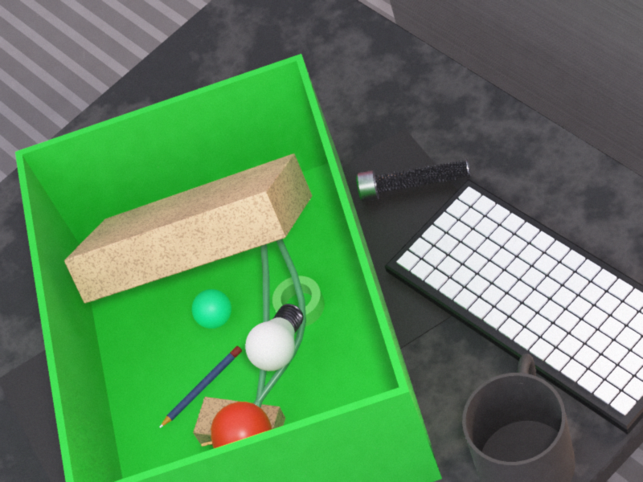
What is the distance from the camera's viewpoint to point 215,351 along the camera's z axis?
1547mm

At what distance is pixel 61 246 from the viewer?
1565 millimetres

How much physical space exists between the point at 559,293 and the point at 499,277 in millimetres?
62

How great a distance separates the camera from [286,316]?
1.447 metres

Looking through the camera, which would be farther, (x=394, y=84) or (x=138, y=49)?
(x=138, y=49)

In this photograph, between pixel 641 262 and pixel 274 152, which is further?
pixel 274 152

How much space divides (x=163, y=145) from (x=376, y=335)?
0.290 metres

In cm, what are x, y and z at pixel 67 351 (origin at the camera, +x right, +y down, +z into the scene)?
(-23.7, 10.3, 144.1)

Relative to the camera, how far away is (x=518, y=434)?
1420mm

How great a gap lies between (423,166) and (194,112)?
25.3 cm

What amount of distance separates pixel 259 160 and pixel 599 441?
1.535ft

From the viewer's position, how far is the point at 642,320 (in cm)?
144.0

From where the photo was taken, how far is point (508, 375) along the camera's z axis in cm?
135.7

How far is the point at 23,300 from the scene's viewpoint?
1642mm

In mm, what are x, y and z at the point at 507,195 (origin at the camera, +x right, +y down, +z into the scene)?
(190, -46, 1575)

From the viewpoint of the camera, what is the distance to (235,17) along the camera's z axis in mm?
1803

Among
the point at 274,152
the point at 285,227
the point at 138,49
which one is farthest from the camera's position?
the point at 138,49
